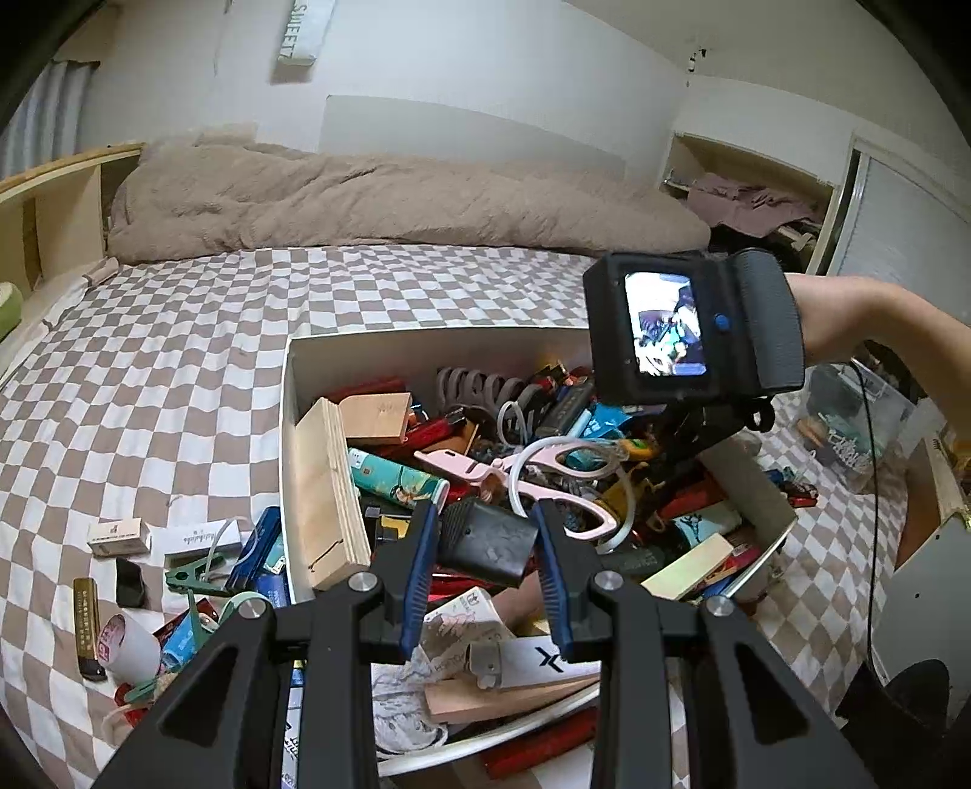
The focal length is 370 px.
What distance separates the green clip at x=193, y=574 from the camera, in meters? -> 0.183 meters
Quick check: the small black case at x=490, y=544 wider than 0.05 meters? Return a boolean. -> false
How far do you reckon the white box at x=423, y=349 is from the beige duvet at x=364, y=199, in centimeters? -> 71.1 centimeters
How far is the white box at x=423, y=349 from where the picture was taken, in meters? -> 0.292 meters
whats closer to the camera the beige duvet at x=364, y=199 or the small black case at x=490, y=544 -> the small black case
